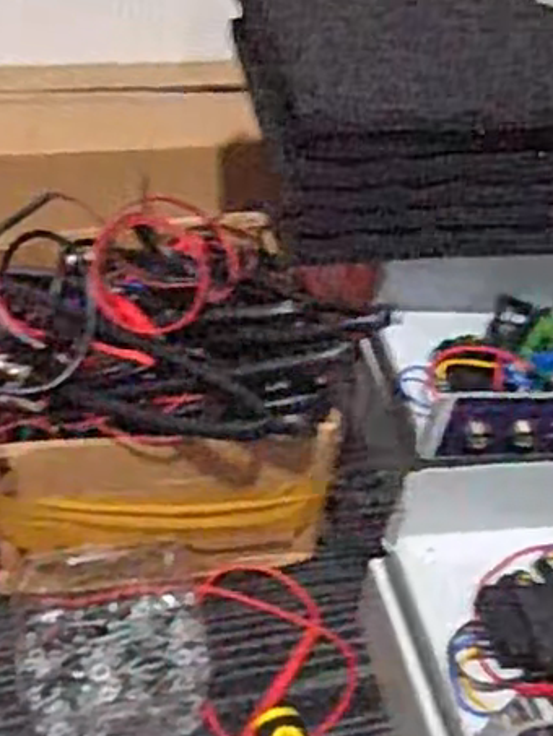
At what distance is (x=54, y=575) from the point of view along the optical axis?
0.60 metres

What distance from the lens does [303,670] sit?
0.60 meters

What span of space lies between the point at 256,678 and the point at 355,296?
0.27 metres

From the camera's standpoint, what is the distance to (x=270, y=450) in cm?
57.9

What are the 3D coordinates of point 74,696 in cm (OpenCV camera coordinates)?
(-11.3, 18.4, 56.2)

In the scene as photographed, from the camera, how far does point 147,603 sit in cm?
61.4

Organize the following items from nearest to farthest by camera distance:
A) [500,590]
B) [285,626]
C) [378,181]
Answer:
[500,590], [285,626], [378,181]

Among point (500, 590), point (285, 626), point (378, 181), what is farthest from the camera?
point (378, 181)

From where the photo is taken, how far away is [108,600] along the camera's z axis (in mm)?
610

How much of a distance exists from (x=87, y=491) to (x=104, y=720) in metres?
0.13

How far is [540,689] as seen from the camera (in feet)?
1.67

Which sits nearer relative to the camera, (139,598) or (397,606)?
(397,606)

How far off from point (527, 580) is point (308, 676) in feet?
0.46

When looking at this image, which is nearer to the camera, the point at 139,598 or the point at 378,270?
the point at 139,598

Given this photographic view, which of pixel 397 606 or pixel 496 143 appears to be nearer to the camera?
pixel 397 606

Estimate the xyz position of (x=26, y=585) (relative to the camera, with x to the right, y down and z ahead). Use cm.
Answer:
(-14.9, 13.0, 59.6)

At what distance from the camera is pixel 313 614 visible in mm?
619

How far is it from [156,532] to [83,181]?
40.5cm

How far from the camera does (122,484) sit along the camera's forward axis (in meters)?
0.56

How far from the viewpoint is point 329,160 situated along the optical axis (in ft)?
2.22

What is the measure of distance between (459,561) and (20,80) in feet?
2.17

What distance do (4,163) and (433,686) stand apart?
0.59 meters

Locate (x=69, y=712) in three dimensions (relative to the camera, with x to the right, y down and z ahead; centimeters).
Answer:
(-11.5, 19.1, 55.6)
